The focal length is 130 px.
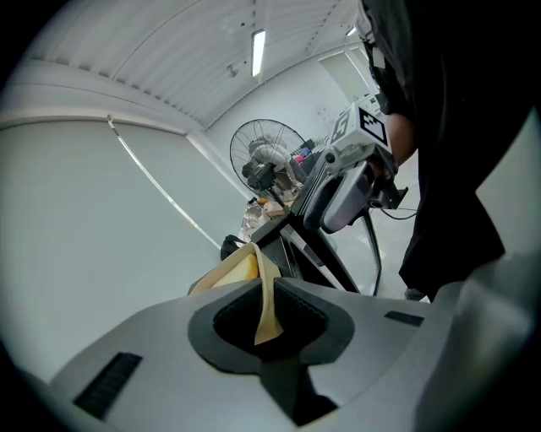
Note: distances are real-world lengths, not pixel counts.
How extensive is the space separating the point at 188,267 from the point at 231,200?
4.757 feet

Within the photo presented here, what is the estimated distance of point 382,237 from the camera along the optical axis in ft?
3.168

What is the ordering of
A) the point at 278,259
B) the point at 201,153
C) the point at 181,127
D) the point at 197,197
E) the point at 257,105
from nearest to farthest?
the point at 278,259 < the point at 197,197 < the point at 181,127 < the point at 201,153 < the point at 257,105

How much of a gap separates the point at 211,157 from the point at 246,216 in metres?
1.413

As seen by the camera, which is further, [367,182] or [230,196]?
[230,196]

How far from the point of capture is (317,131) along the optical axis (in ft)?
9.923

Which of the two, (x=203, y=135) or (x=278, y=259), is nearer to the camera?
(x=278, y=259)

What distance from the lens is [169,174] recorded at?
1072 millimetres

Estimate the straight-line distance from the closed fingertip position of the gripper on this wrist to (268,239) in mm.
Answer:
125

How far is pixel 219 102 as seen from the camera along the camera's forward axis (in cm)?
228.0

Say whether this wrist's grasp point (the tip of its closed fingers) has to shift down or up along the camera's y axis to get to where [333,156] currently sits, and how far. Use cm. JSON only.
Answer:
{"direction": "up", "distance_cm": 15.1}

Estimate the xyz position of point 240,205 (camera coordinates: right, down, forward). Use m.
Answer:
(-0.499, -0.195, 2.256)

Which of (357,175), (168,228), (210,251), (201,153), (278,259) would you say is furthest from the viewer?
(201,153)

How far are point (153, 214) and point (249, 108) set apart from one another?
340.6cm

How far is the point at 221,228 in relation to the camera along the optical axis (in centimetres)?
135.2

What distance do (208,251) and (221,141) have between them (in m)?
3.012

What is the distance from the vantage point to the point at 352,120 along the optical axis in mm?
132

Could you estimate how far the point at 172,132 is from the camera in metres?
1.566

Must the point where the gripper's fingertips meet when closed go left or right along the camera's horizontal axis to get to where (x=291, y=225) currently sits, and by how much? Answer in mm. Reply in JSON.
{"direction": "right", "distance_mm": 35}

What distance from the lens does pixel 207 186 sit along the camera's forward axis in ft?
5.407

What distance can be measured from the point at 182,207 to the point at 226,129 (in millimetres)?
2815

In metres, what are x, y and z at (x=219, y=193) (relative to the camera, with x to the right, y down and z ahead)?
(-0.728, -0.338, 1.816)

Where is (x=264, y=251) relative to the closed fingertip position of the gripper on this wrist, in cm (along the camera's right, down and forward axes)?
(-1.5, 1.0, 11.5)

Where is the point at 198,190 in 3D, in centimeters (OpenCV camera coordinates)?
(-83.3, -31.1, 139.2)

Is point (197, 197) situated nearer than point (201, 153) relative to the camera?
Yes

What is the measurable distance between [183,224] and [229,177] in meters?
1.796

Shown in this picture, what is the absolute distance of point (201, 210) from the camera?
1.236 meters
